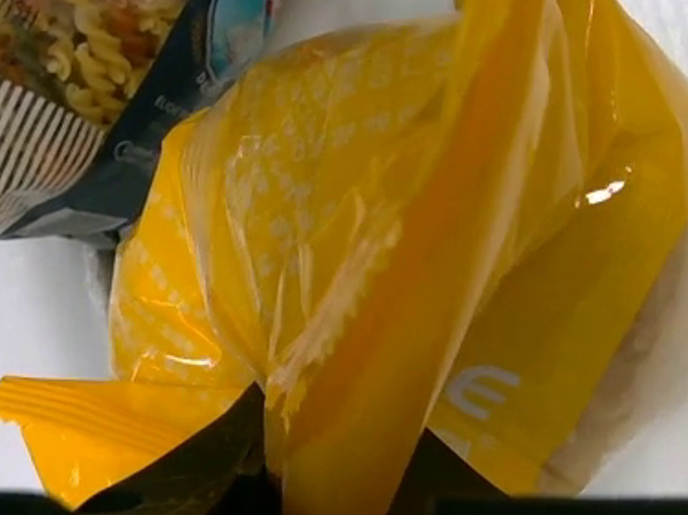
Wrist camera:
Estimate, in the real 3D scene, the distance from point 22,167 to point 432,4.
approximately 15.3 centimetres
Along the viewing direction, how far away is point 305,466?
approximately 8.0 centimetres
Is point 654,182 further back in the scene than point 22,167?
no
